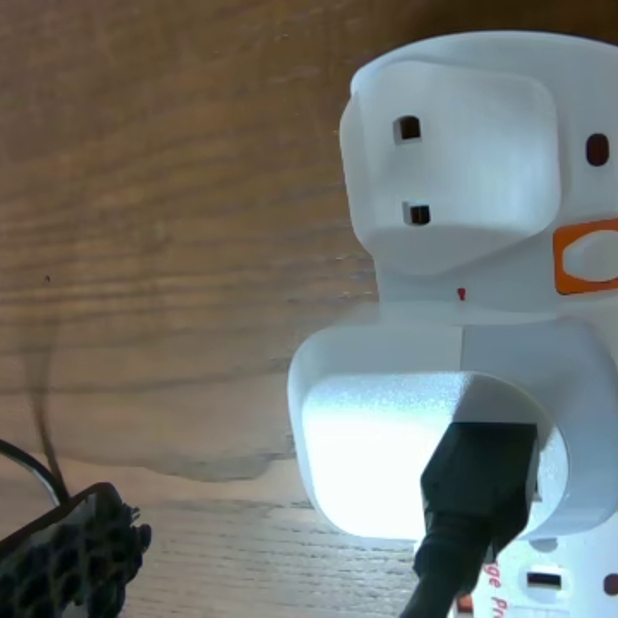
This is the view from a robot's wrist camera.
Prompt: Is the tool tip left of the white adapter seen at (500, 162)? (Y/N)
Response: Y

Prompt: Along the approach direction, how far is the white adapter seen at (500, 162) past the fingertips?
Response: 4.6 cm

Prompt: The white adapter seen at (500, 162) relative to the end effector axis, up/down, as seen from the wrist camera?
Response: up by 5.0 cm

